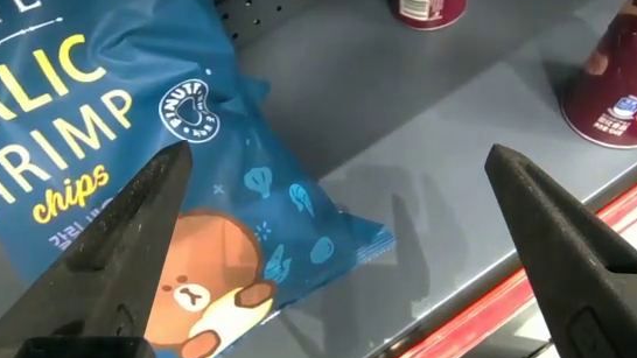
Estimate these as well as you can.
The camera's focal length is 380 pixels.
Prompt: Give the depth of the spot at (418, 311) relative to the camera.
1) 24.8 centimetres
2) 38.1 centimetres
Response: 1

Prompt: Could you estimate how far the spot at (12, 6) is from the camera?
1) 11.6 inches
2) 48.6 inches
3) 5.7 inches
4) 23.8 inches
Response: 3

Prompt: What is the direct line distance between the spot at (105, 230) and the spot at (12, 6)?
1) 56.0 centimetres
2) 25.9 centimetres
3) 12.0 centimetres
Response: 3

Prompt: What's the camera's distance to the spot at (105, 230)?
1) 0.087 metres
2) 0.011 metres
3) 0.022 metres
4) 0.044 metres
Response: 1

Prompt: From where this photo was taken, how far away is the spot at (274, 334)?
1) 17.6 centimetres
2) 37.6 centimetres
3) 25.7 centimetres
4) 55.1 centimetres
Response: 3

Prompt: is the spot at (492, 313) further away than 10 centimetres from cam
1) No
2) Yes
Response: 2

